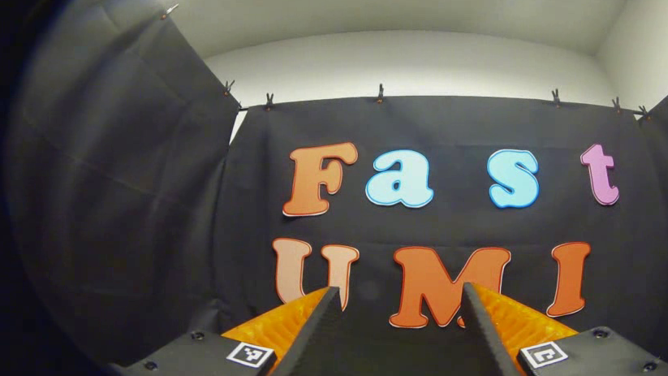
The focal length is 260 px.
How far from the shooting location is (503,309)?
90 mm

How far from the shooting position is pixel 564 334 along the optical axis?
0.174 feet

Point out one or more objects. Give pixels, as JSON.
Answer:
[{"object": "black cloth wall", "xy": [123, 202]}]

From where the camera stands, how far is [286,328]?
9.9 cm

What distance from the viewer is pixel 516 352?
2.29 inches

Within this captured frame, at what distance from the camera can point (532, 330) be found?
66 millimetres

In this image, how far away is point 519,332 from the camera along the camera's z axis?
0.069 meters
